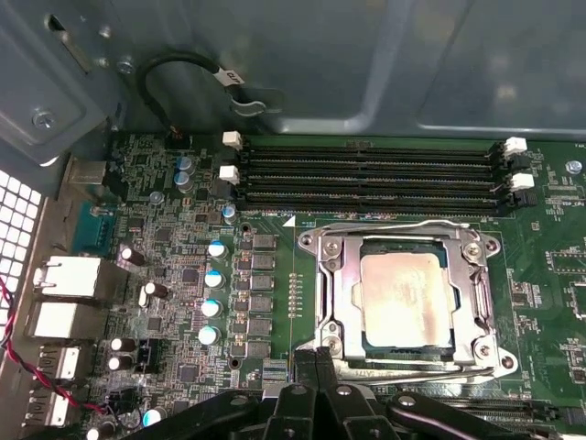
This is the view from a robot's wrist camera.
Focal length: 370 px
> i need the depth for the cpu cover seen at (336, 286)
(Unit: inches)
6.8in.
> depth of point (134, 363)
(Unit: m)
0.163m.
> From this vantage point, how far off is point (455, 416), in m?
0.095m.
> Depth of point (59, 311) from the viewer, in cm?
15.0cm.
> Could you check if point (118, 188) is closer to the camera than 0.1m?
No.
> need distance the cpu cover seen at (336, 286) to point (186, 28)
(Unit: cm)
12.8cm.
